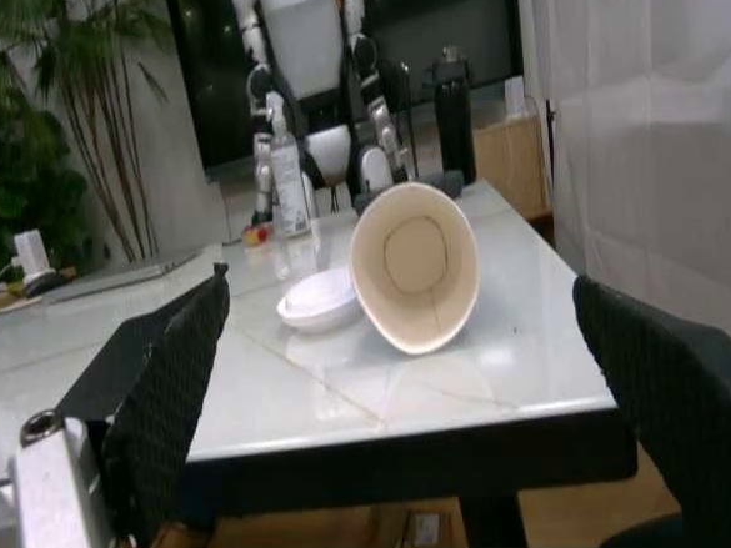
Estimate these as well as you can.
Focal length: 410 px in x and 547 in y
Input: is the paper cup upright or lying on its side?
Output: It's lying on its side, with its open end facing the camera.
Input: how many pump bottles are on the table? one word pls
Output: One
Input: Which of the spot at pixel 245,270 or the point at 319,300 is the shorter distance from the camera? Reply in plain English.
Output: In this photo, of the spot at pixel 245,270 and the point at 319,300, the one closer to the camera is the point at 319,300.
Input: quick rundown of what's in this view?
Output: A glossy white table with a dark edge holds a paper cup, a white dish, a clear pump bottle and a black bottle. Dark textured gripper fingers frame the left and right sides. Behind the table are robot arms, a dark screen and green plants.
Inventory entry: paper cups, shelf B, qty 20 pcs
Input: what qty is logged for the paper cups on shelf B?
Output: The logged quantity is 20 pcs.
